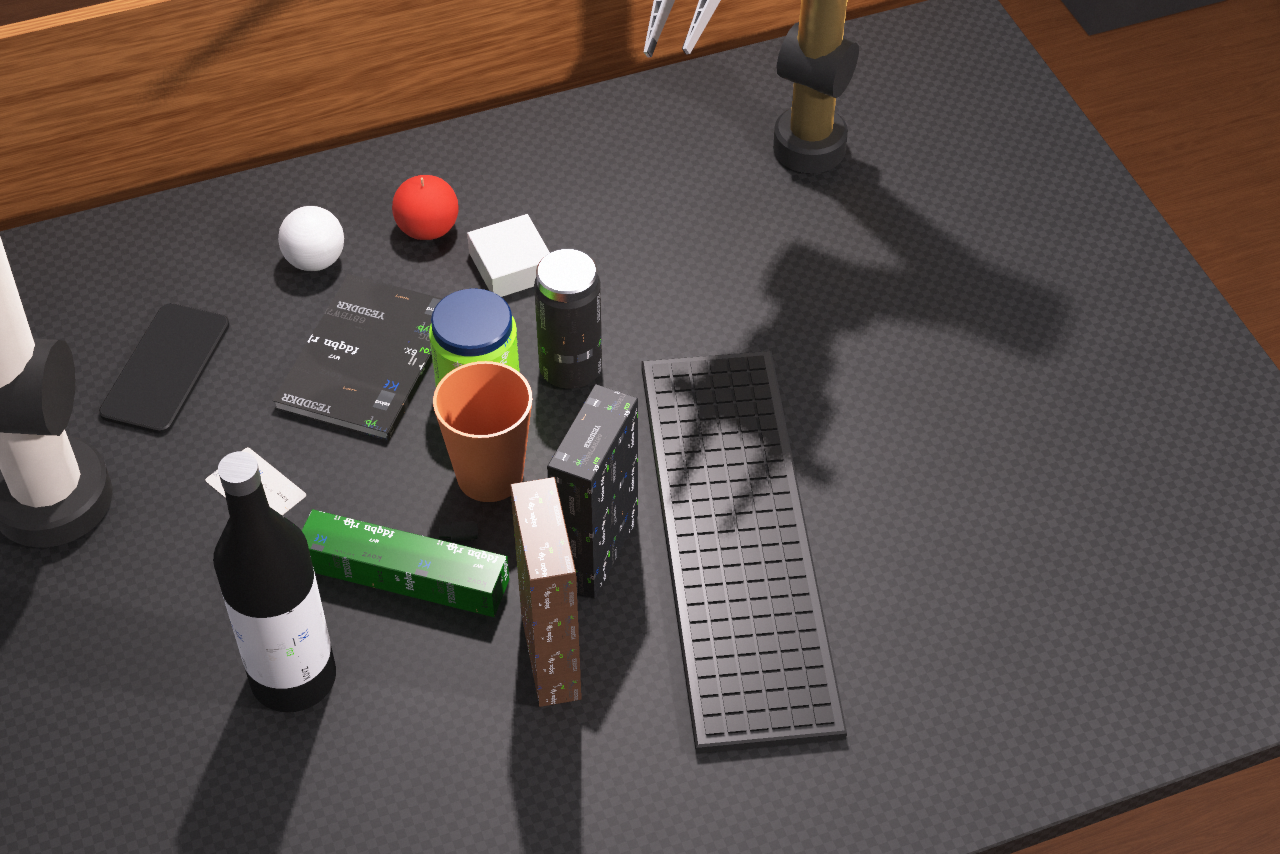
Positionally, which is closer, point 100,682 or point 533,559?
point 533,559

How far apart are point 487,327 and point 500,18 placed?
20.80 inches

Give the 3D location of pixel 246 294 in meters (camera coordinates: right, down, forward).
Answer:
(-0.403, -0.136, 1.980)

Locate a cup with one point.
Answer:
[485,411]

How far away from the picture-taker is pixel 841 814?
1616 mm

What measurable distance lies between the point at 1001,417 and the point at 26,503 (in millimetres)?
924

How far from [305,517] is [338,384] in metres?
0.152

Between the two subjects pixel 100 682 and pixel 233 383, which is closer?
pixel 100 682

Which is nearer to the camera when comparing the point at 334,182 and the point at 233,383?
the point at 233,383

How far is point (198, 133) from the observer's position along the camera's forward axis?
215.2cm

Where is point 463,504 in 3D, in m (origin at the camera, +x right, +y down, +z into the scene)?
(-0.166, 0.073, 1.815)

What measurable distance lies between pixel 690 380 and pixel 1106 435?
40.6cm

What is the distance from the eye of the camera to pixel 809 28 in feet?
6.429

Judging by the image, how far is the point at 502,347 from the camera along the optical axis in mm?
1812

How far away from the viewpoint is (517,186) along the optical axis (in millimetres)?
2079

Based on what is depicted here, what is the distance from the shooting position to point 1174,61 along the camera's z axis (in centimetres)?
342.3

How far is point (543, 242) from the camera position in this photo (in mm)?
1984

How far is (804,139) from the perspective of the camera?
81.62 inches
